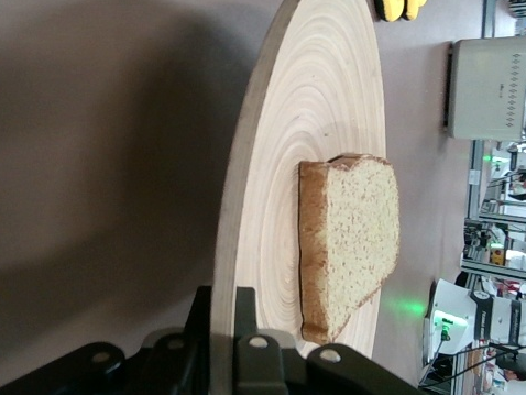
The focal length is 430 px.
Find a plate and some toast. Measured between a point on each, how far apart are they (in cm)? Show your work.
Plate: pixel (320, 108), depth: about 26.7 cm
Toast: pixel (350, 240), depth: about 28.1 cm
Difference in the image plane: about 8.8 cm
Depth difference = 28.1 - 26.7 = 1.4 cm
Straight-line distance = sqrt(difference in the image plane^2 + depth difference^2) = sqrt(8.8^2 + 1.4^2) = 8.9 cm
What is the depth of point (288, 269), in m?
0.246
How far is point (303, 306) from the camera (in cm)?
26.1
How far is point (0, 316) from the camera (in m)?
0.172
